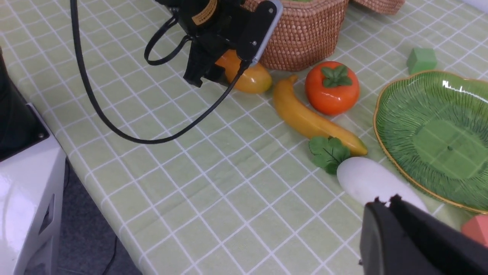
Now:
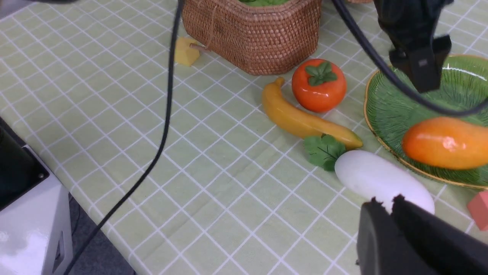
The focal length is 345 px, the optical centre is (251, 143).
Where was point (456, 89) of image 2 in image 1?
[465, 113]
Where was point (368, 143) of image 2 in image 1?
[372, 152]
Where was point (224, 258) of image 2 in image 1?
[215, 244]
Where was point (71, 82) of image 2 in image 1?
[84, 48]
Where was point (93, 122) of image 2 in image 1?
[100, 91]
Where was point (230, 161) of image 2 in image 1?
[234, 149]
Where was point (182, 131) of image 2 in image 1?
[189, 113]
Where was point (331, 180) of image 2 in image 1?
[331, 183]
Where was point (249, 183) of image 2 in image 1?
[249, 174]
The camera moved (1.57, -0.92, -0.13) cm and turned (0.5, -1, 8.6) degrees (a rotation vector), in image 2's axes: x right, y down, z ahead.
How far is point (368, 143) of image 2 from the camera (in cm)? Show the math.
Match in image 1: (372, 152)
Lens distortion: small
Without the rotation = (372, 152) rotated by (-0.5, 1, -8.6) degrees = (379, 136)
Disparity in x = 379 - 368 = 11 px
Pixels from centre = 379 - 251 = 128 px
Depth = (focal length · move right - pixels from centre · move ahead) / disparity = (345 · 1.57 - 128 · (-0.13)) / 11 = (541.65 - (-16.64)) / 11 = 558.29 / 11 = 50.8 cm
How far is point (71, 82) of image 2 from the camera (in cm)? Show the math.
Match in image 1: (84, 48)
Lens distortion: small
Without the rotation = (84, 48) rotated by (-0.5, 1, -8.6) degrees = (80, 77)
Disparity in x = 80 - 71 = 9 px, too small to triangulate
Depth by eye ≈ 64.7 cm
